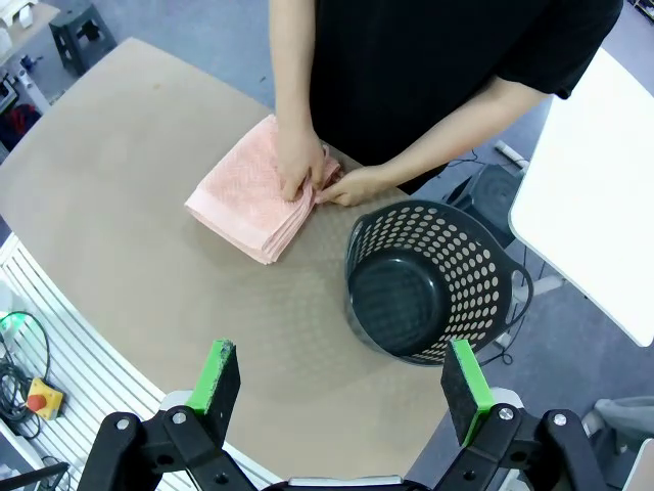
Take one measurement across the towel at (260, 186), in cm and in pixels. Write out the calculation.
Real size ≈ 19.8 cm
Opposite edges: (222, 157), (304, 221)
Apparent size = √((304 − 222)² + (221 − 157)²) = 104 px
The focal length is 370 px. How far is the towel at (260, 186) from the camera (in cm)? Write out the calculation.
Depth = focal length × real size / apparent size = 370 × 19.8 / 104 = 70.4 cm
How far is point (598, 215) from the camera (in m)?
0.790
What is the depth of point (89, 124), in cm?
73.5
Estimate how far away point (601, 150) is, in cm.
87.6
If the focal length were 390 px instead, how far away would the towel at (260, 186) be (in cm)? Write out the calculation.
Depth = focal length × real size / apparent size = 390 × 19.8 / 104 = 74.2 cm
